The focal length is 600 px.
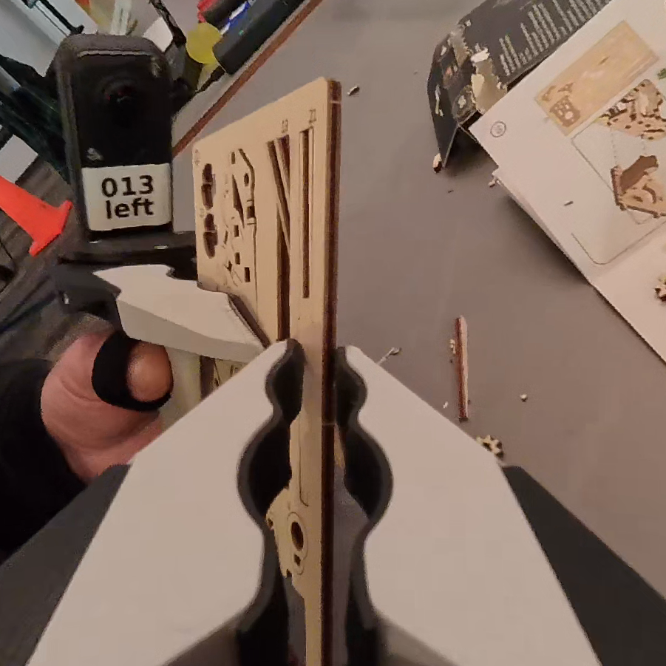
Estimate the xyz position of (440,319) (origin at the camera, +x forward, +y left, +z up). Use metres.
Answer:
(0.297, -0.053, 0.004)

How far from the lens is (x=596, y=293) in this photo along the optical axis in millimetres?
251

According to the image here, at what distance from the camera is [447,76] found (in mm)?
372

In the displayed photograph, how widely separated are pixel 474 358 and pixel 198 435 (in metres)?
0.192

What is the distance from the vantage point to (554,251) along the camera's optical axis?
0.278 meters

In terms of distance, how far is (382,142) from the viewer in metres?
0.429

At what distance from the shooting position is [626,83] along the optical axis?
25.3 centimetres

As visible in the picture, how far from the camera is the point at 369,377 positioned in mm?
118

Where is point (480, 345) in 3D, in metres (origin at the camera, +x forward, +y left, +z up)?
(0.272, -0.067, -0.008)

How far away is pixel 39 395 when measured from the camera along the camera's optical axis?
295 millimetres

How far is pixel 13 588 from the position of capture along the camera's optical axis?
0.227 ft

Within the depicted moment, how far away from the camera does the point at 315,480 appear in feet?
0.483

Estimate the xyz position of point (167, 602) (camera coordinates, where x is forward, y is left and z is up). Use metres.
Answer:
(0.068, 0.020, -0.033)
